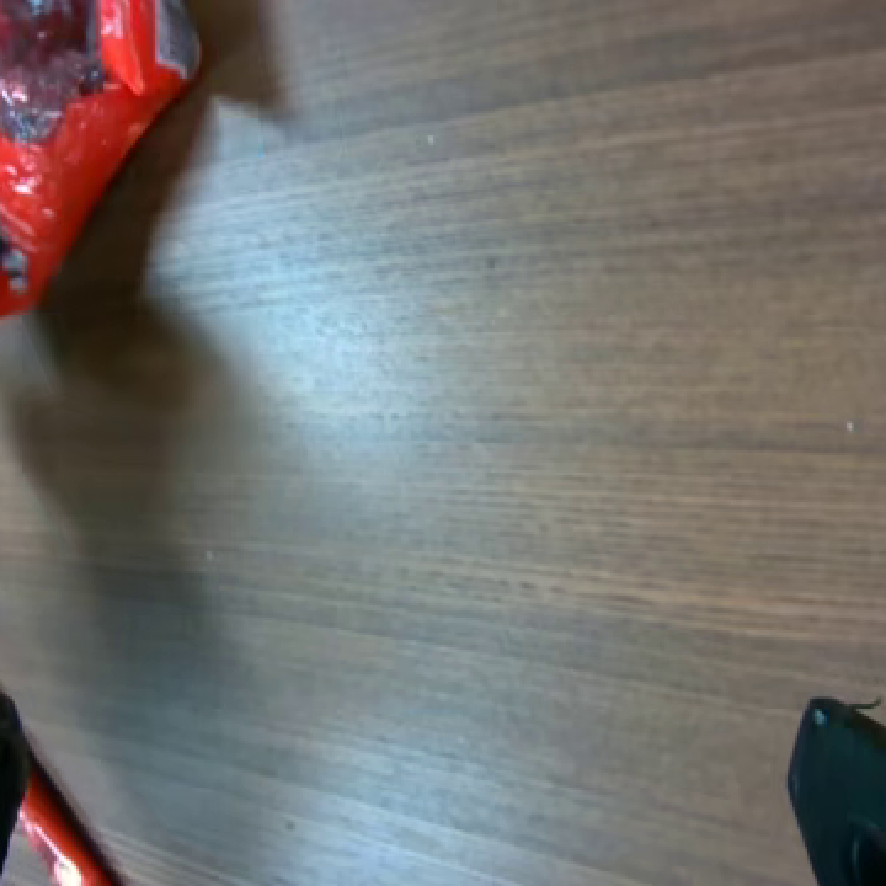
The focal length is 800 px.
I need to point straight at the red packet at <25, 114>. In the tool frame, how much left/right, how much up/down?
left by 5.2 inches, then up by 2.4 inches
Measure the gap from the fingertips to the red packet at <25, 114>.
10.5 inches
